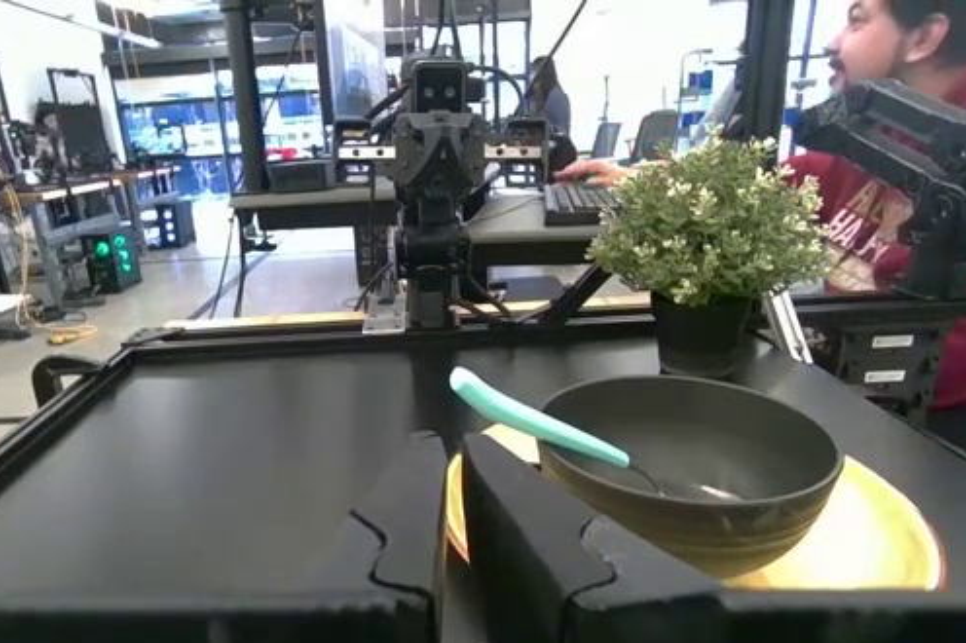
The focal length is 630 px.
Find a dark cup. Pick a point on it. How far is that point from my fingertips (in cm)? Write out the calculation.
Where the fingertips would meet: pixel (456, 467), depth ~ 11.0 cm
Dark cup: pixel (705, 468), depth ~ 36.4 cm
Forward = object depth - fingertip depth = 36.4 - 11.0 = 25.4 cm
Right of the fingertips ~ 16.8 cm
Down from the fingertips ~ 4.6 cm
Straight-line distance = sqrt(forward**2 + right**2 + down**2) = sqrt(25.4**2 + 16.8**2 + 4.6**2) = 30.8 cm
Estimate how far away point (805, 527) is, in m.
0.282
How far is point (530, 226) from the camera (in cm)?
109.0
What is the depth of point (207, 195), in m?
5.303
